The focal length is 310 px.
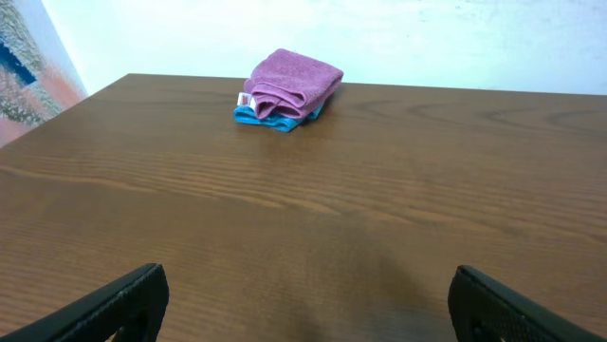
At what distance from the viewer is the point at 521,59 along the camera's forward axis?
0.54 meters

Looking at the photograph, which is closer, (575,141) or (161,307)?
(161,307)

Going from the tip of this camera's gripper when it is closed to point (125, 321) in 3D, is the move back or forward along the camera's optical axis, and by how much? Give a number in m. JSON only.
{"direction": "back", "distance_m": 0.019}

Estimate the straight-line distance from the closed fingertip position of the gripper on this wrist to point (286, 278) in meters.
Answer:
0.19

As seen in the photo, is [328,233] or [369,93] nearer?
[328,233]

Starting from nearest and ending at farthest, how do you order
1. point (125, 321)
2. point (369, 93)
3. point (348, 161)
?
point (125, 321) → point (348, 161) → point (369, 93)

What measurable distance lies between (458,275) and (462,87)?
0.60 meters

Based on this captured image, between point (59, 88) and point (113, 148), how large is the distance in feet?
1.46

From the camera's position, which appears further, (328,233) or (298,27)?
(298,27)

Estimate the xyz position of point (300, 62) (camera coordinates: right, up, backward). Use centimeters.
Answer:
(-0.9, 17.9, -50.4)

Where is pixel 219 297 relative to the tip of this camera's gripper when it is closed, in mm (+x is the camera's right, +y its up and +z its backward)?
(-72, -73, -164)

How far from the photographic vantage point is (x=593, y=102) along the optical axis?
0.50 meters

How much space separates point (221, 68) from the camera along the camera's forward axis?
67.1 cm

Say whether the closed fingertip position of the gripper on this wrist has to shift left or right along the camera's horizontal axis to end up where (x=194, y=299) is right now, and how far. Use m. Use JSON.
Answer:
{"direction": "left", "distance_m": 0.092}

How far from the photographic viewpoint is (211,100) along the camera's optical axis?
0.57 m

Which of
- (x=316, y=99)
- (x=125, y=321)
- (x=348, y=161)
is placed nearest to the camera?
(x=125, y=321)

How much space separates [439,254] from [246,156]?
0.872ft

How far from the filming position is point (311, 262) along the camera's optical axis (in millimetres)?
283

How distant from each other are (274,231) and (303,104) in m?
0.19

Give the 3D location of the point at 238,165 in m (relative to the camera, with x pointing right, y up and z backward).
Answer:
(-0.088, 0.008, -0.405)

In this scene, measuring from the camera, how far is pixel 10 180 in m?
0.40

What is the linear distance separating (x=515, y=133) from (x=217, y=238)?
430 millimetres

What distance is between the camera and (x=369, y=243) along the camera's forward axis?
0.30m

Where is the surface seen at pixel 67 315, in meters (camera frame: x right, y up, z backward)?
(-0.048, -0.029, -0.062)

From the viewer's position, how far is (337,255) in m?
0.29

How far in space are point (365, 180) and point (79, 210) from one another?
0.34 metres

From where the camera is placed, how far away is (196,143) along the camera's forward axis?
45.1 cm
